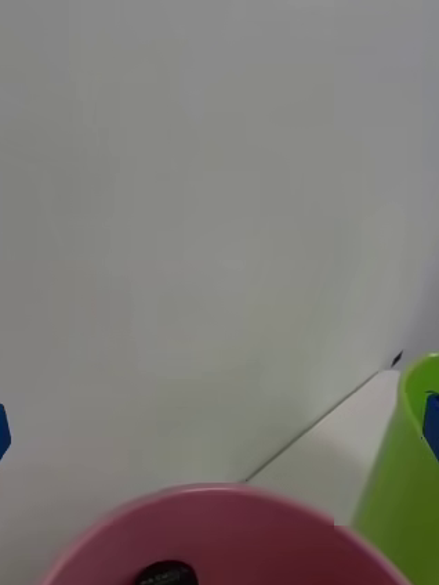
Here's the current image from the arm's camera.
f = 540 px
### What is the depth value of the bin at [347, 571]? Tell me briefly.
25.5cm.

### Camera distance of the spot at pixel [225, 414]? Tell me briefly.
44.4cm.

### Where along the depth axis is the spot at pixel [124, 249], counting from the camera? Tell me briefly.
Roughly 27.4cm.

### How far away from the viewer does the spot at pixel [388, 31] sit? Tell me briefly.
The depth is 36.8cm.

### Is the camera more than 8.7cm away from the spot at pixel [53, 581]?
Yep

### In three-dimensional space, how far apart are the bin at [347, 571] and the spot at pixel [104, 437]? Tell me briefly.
Straight line: 15.7cm.

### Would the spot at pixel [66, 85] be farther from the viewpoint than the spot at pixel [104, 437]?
Nope

